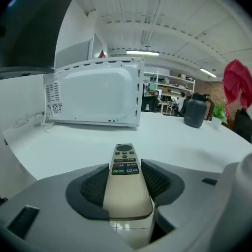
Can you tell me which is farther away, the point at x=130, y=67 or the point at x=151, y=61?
Of the pair the point at x=130, y=67 and the point at x=151, y=61, the one farther out is the point at x=151, y=61.
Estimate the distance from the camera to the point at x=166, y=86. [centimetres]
The distance between the lens and the point at x=166, y=86 is 282.8 cm.
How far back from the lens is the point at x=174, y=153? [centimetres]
From the viewpoint of this photo, the point at x=174, y=153 is 18.4 cm away.
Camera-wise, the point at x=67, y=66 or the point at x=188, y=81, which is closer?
Of the point at x=67, y=66 and the point at x=188, y=81, nearest the camera position is the point at x=67, y=66.
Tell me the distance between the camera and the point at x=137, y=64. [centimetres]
The depth of the point at x=137, y=64 is 19.3 cm.
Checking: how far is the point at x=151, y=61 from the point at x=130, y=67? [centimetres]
The 3D distance between the point at x=151, y=61 and the point at x=130, y=67 comes to 389.9 cm.
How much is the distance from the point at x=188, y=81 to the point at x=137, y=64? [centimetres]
Taking depth into account, the point at x=188, y=81 and the point at x=137, y=64 are 413.9 cm apart.
